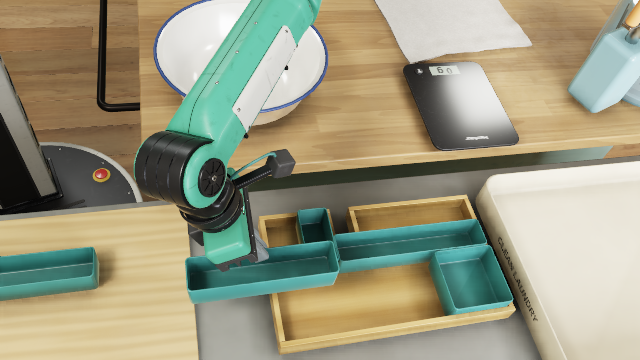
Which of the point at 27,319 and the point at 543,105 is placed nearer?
the point at 27,319

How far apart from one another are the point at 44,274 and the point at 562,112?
0.97 m

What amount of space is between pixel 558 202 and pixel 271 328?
584 millimetres

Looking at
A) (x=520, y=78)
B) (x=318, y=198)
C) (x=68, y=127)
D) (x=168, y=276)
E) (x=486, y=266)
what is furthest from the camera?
(x=68, y=127)

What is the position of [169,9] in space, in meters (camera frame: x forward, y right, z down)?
(1.117, -0.305, -0.346)

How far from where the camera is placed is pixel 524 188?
1026mm

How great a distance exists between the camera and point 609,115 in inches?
43.35

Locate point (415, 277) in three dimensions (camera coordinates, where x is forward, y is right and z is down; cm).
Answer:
(88.6, 15.4, 15.7)

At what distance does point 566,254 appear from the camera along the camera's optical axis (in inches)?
37.65

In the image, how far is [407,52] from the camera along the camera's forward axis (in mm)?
1127

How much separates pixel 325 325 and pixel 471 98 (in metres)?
0.52

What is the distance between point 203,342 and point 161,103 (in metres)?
0.42

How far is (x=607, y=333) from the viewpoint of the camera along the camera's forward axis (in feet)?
2.88

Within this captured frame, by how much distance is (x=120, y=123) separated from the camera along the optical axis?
2.02 m

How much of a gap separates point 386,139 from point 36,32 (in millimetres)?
1868

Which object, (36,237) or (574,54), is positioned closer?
(36,237)

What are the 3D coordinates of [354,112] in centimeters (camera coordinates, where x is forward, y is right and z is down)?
(101.3, 6.4, -12.4)

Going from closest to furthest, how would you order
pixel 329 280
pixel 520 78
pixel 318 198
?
pixel 329 280 → pixel 318 198 → pixel 520 78

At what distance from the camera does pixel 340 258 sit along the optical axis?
88.5 centimetres

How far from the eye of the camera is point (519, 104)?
42.73 inches

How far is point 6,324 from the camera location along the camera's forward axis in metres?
0.76

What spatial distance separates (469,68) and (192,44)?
0.54 metres
